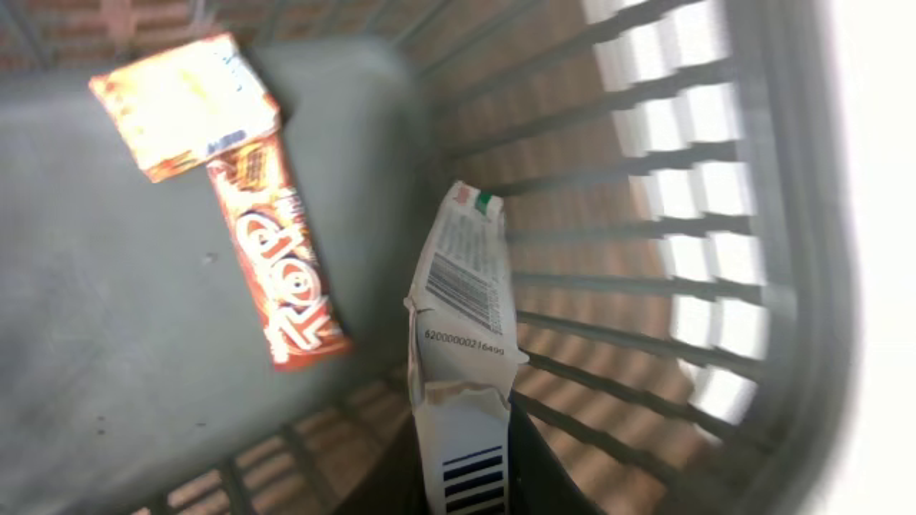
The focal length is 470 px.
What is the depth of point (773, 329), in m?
0.220
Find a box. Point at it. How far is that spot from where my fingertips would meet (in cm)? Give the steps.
Where the fingertips would meet: pixel (456, 422), depth ≈ 9.5 cm
Box: pixel (189, 105), depth ≈ 24.5 cm
Forward = object depth − fingertip depth = 24.5 − 9.5 = 15.0 cm
Right of the fingertips ≈ -14.3 cm
Down from the fingertips ≈ -11.5 cm
Total distance = √(forward² + right² + down²) = √(15.0² + (-14.3)² + (-11.5)²) = 23.7 cm
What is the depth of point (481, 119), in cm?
32.2
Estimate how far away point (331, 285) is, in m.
0.320
